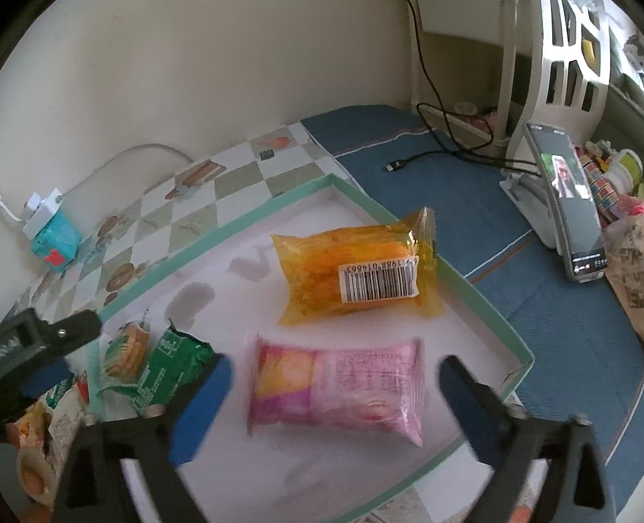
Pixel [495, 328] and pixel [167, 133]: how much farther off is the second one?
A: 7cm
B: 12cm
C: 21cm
C
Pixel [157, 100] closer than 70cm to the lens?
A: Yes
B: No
A
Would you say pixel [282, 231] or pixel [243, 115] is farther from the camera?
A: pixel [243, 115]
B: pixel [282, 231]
A
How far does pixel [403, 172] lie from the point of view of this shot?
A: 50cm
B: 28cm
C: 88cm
B
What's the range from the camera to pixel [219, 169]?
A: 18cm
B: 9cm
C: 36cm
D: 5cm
C
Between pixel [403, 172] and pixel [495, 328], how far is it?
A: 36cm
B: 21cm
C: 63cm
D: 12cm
B
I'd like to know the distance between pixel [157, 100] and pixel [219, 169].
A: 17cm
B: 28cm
A
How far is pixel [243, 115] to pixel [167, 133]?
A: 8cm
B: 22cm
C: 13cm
C
